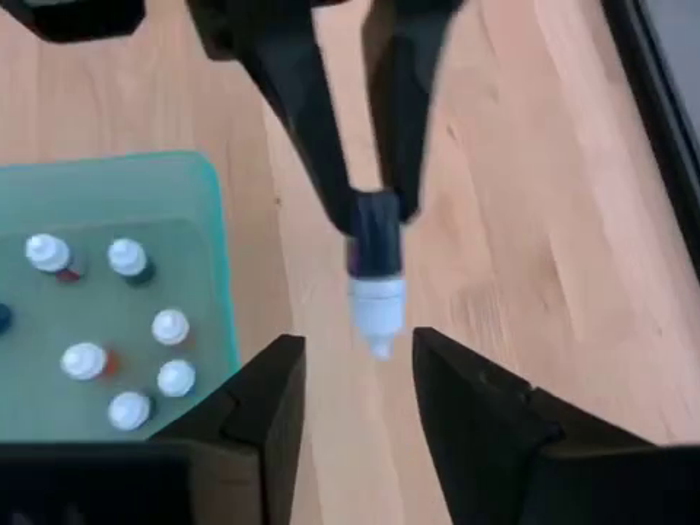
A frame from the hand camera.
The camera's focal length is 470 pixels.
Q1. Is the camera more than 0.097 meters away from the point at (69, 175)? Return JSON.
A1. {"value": true}

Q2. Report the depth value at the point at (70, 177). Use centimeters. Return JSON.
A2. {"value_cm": 22.3}

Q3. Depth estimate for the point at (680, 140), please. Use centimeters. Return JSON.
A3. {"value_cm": 36.8}

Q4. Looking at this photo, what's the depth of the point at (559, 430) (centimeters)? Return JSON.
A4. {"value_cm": 6.2}

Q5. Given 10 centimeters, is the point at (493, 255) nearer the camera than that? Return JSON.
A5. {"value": false}

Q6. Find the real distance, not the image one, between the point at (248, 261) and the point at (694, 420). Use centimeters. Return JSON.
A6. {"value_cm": 31.4}

